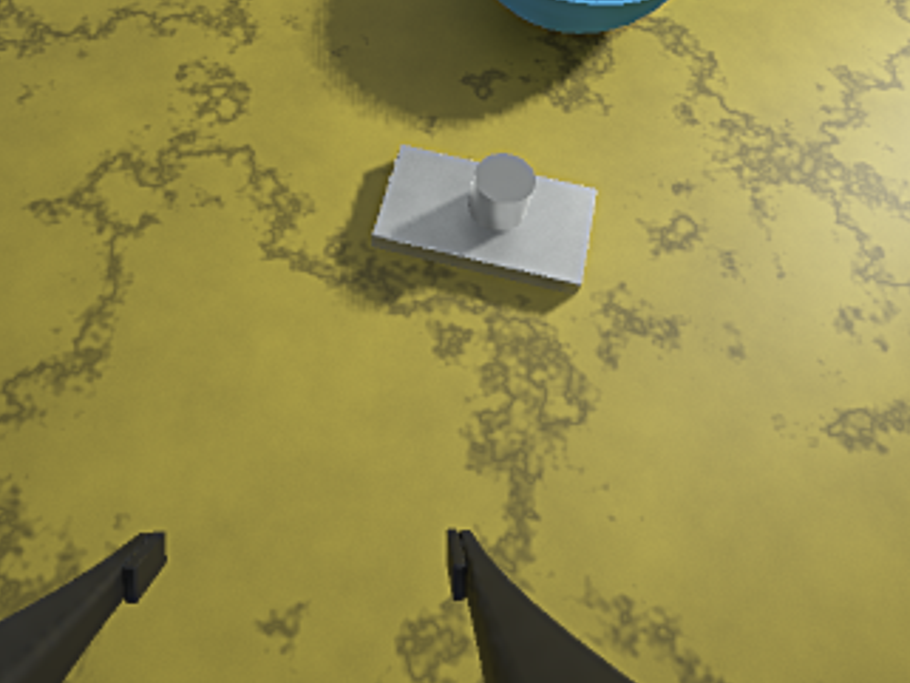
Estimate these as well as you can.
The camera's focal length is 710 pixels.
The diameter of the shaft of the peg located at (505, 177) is 3.0 centimeters.
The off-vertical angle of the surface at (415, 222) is 90°.
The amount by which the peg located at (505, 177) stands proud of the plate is 2.4 centimeters.
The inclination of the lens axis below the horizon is 64°.
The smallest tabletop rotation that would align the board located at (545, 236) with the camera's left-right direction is 12°.
